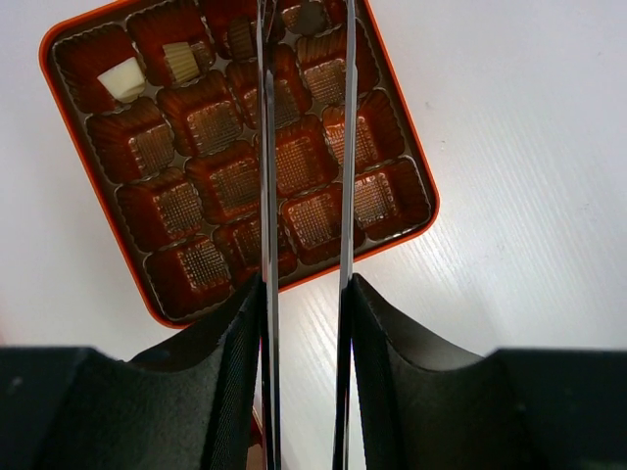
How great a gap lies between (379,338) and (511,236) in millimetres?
241

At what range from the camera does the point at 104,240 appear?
0.884 feet

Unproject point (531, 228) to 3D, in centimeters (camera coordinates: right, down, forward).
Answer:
(16.4, -0.6, 28.8)

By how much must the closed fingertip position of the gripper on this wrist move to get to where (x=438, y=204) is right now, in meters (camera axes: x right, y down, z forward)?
(0.076, -0.037, 0.075)

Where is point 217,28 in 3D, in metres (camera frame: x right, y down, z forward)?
(-0.056, -0.121, 0.222)

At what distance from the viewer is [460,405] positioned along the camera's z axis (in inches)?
1.83

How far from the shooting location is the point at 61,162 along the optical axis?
264 millimetres

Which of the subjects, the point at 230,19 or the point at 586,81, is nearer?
the point at 230,19

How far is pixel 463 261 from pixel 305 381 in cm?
14.8

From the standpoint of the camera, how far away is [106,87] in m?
0.221

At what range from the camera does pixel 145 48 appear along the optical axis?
0.218 metres

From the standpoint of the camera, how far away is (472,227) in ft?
0.937

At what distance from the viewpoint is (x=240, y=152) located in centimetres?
23.8

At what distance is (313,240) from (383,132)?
8.5 cm

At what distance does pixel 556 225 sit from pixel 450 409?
29.4 centimetres

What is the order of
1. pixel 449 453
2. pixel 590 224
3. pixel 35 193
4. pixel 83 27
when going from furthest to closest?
pixel 590 224 → pixel 35 193 → pixel 83 27 → pixel 449 453

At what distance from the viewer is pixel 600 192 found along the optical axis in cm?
29.0

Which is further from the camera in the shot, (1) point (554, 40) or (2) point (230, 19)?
(1) point (554, 40)

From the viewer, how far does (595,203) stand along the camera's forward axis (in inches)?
11.42

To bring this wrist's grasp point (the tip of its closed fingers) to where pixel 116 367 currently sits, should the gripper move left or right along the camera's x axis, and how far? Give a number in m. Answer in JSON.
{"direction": "left", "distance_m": 0.017}

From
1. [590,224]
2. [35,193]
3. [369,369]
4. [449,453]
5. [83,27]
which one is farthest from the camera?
[590,224]

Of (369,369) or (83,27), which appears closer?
(369,369)

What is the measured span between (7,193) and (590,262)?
42.9cm

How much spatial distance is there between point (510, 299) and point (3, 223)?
37.1cm

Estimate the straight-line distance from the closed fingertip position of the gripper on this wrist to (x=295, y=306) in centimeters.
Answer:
13.7

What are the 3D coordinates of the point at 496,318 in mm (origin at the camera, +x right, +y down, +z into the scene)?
(139, 62, 292)

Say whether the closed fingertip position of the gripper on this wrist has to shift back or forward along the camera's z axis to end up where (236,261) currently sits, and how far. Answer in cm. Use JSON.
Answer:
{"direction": "forward", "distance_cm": 10.4}
